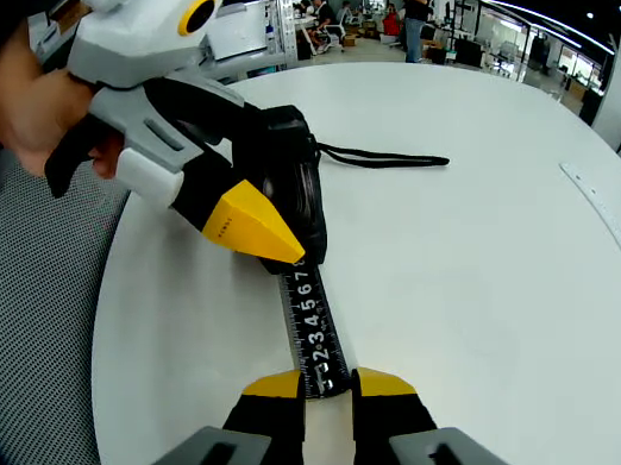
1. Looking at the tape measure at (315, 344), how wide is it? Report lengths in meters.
0.023m
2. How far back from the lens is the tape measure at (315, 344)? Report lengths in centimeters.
11.9cm
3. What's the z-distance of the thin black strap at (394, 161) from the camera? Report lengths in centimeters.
21.5cm
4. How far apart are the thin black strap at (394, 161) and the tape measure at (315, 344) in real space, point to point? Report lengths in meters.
0.174m
